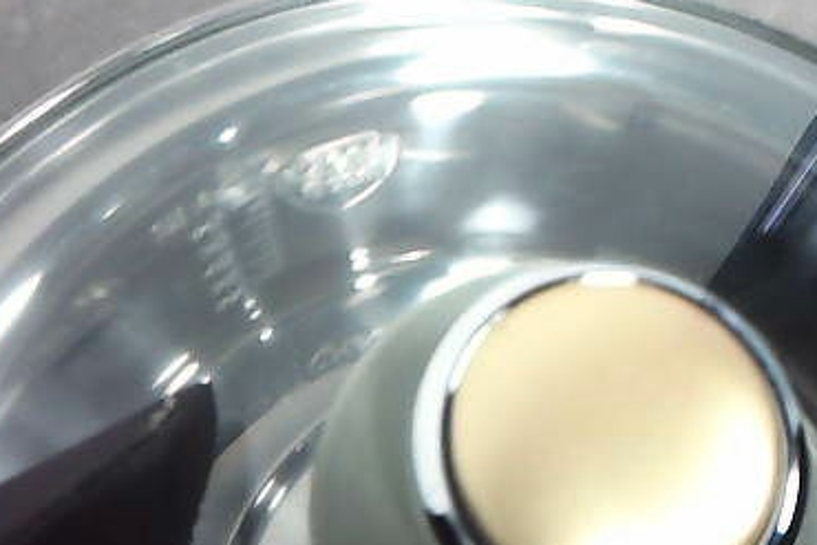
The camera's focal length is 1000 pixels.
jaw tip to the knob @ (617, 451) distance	19 millimetres
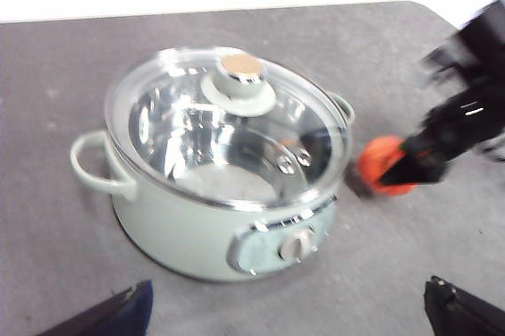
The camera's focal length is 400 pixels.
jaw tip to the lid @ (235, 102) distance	272 millimetres
